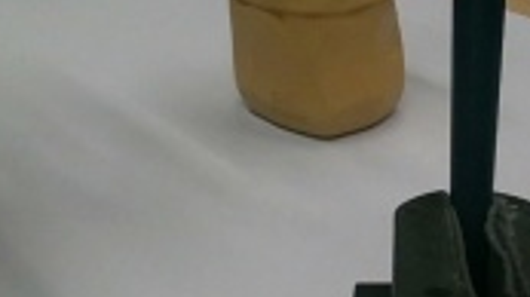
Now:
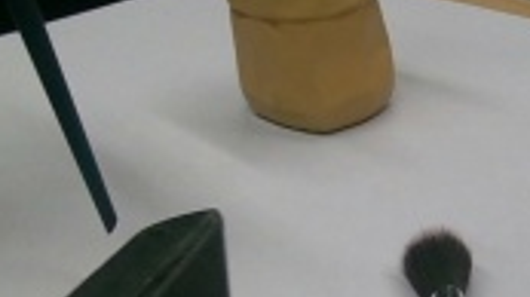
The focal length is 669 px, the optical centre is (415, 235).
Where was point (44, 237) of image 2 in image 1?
[9, 241]
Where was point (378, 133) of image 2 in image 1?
[382, 141]
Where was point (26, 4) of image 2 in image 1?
moved
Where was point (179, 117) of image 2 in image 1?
[165, 107]
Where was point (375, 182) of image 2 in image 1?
[381, 199]
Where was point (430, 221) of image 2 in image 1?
hidden
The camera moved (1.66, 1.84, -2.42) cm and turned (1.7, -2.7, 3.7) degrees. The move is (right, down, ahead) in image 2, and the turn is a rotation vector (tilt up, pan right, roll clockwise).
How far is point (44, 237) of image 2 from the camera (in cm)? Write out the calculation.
In image 1: (9, 241)
Lens distortion: small
With the camera's turn undone = (9, 241) rotated by (-1.7, 2.7, -3.7) degrees = (52, 285)
Parallax in y = 285 - 237 = 48 px
Pixels from centre = 285 - 235 = 50 px
Depth = (focal length * move down - pixels from centre * move ahead) / parallax = (669 * 1.84 - 50 * (-2.42)) / 48 = (1230.96 - (-121)) / 48 = 1351.96 / 48 = 28.2 cm
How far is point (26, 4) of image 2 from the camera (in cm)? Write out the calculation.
In image 1: it moved, so can't triangulate
Depth ~ 19.6 cm
